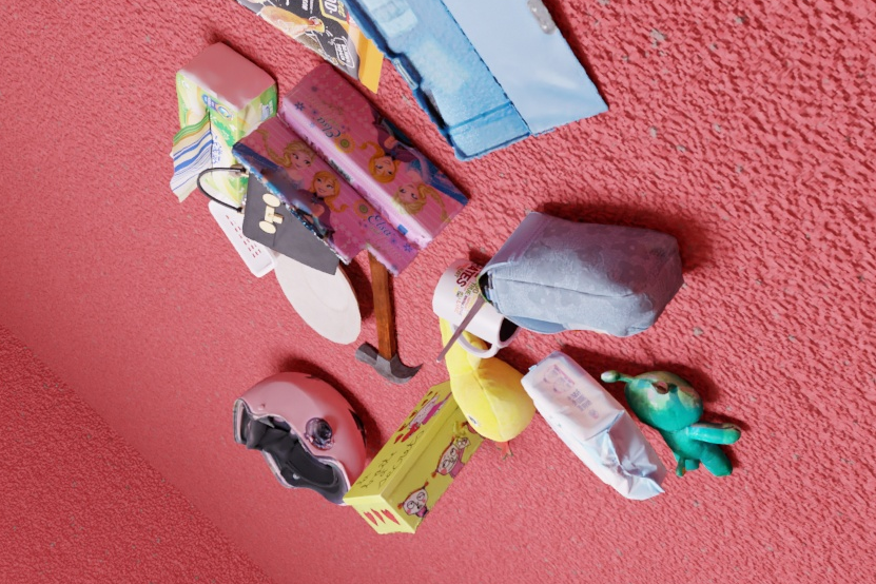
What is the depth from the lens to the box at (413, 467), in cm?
132.0
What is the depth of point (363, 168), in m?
1.036
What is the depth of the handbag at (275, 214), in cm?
120.1
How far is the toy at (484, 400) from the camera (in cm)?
122.4
